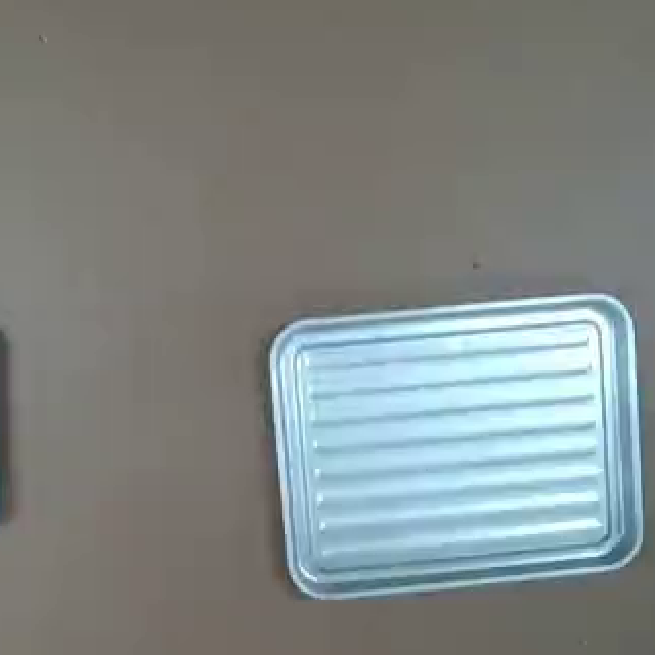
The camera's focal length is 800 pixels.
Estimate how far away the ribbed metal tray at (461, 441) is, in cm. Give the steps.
Actual size ≈ 25.7 cm
Opposite edges: (280, 463), (636, 430)
Apparent size = √((636 - 280)² + (463 - 430)²) = 358 px
Distance from the camera = focal length × actual size / apparent size = 800 × 25.7 / 358 = 57.4 cm
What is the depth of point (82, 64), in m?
0.544
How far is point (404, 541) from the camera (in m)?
0.575
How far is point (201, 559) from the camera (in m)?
0.575
